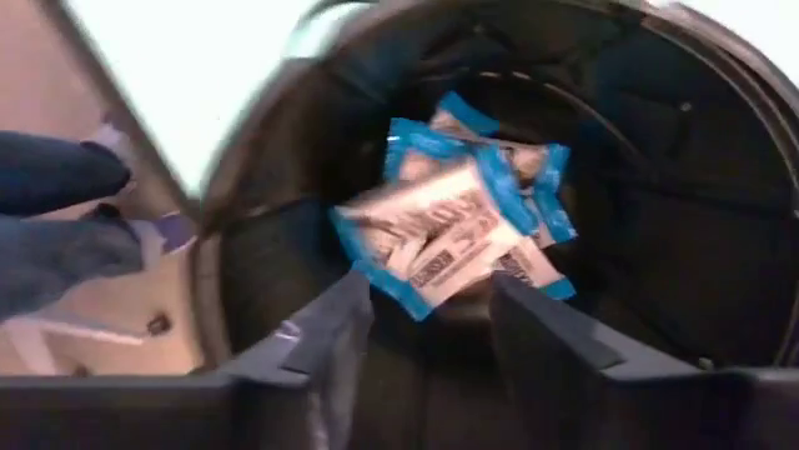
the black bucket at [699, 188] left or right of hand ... Right.
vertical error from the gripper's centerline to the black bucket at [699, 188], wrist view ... Up by 1.7 centimeters.
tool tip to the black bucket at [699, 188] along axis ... 4.4 centimeters.
